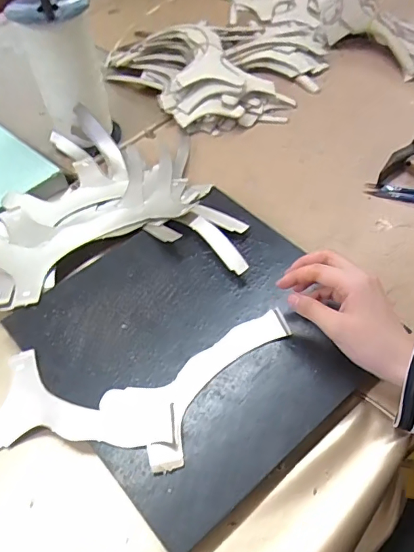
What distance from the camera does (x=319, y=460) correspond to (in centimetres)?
39.8

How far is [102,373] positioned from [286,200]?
0.331m

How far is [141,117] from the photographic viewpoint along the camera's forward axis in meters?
0.773

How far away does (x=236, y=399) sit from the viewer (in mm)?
421

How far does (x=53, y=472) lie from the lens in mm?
415

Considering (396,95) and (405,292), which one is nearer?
(405,292)

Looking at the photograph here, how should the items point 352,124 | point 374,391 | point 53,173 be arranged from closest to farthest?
point 374,391
point 53,173
point 352,124

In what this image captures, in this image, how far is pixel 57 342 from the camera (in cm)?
47.3

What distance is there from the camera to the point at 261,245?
1.745 ft

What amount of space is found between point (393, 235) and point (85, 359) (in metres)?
0.375

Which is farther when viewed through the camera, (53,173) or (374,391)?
(53,173)

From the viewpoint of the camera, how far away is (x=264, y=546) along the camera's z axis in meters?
0.365

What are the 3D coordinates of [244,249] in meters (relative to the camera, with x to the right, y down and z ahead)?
(0.043, -0.028, 0.531)

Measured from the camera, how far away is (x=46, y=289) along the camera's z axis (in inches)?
20.69

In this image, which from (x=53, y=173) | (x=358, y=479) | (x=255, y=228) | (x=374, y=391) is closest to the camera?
(x=358, y=479)

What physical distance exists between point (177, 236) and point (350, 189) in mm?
252

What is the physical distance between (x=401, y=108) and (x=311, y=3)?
1.250 feet

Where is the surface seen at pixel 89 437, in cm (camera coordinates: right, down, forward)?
(-10.3, 14.3, 40.6)

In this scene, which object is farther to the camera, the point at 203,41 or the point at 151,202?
the point at 203,41

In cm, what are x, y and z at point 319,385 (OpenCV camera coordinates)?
(10.5, 10.2, 42.4)

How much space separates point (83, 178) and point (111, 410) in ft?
1.109

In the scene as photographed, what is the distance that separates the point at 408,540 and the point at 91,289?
17.13 inches

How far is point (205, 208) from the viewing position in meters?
0.567
